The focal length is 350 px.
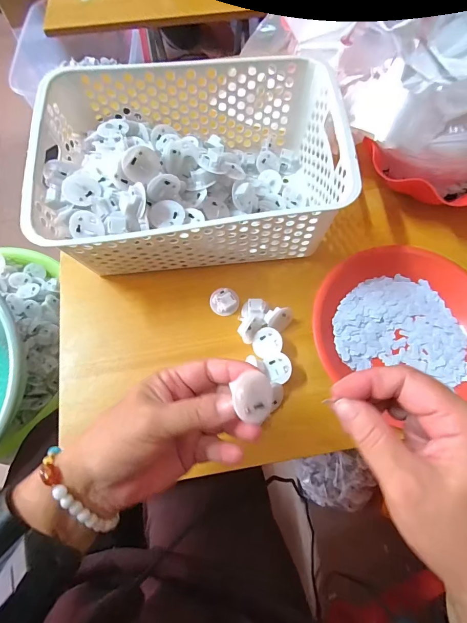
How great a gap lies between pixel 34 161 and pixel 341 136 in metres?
0.296

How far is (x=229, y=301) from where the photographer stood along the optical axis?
38.7cm

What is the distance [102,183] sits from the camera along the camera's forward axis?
33.3cm

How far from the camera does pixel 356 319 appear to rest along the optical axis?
1.262 feet

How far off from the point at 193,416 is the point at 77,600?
0.226 m

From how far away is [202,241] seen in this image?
1.136 ft

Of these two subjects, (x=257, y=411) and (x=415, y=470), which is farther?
(x=257, y=411)

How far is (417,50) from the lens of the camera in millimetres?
378

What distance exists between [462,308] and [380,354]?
10.7cm

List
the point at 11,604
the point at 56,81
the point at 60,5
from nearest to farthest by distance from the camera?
the point at 11,604 < the point at 56,81 < the point at 60,5

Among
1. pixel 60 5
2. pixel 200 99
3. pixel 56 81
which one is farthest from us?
pixel 60 5

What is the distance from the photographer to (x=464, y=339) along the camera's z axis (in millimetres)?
380

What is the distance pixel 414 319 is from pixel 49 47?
5.011 ft

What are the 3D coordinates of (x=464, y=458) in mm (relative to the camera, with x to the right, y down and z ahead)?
(115, 73, 174)

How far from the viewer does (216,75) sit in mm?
386

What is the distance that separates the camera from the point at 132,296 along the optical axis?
1.331 feet

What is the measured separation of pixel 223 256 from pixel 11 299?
367mm

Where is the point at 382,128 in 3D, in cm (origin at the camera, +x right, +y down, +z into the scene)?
(15.9, -19.5, 37.5)

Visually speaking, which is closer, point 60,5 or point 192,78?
point 192,78

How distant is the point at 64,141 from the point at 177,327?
0.239 meters

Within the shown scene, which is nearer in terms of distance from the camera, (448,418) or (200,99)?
(448,418)

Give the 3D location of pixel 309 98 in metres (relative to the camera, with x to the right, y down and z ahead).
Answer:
(0.089, -0.248, 0.410)

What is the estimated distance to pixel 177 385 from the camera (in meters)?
0.256
